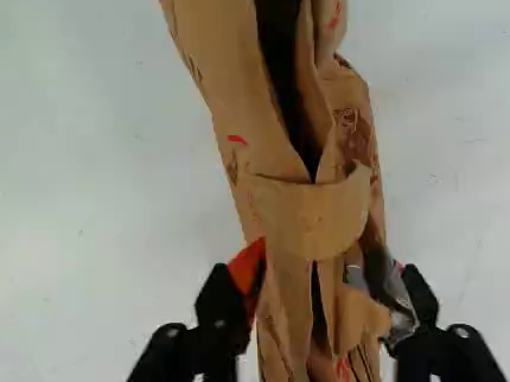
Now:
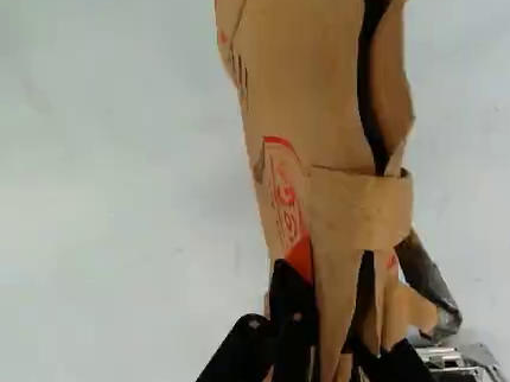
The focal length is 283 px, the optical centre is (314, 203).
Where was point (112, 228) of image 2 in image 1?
[50, 320]
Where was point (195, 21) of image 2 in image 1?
[116, 53]
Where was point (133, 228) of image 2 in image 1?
[75, 319]
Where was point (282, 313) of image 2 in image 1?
on the gripper
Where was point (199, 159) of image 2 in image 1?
[146, 229]
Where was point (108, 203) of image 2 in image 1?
[41, 291]
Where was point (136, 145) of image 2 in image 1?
[64, 218]
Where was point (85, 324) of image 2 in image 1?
out of view
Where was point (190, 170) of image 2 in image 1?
[135, 243]
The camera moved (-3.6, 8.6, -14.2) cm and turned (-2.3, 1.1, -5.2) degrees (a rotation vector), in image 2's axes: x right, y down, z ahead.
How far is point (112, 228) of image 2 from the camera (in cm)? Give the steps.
In image 1: (50, 320)
Lens distortion: too large to triangulate
Depth by eye ≈ 61.7 cm
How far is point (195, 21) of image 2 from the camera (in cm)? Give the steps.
In image 1: (116, 53)
Lens distortion: small
Corrected for the turn = (116, 53) rotated by (2.3, -1.1, 5.2) degrees = (118, 18)
Parallax in x = 118 - 195 = -77 px
Pixels from centre = 118 - 314 = -196 px
Depth = (focal length * move right - pixels from centre * move ahead) / parallax = (283 * (-3.6) - (-196) * (-14.2)) / (-77) = (-1018.8 - 2783.2) / (-77) = -3802 / (-77) = 49.4 cm
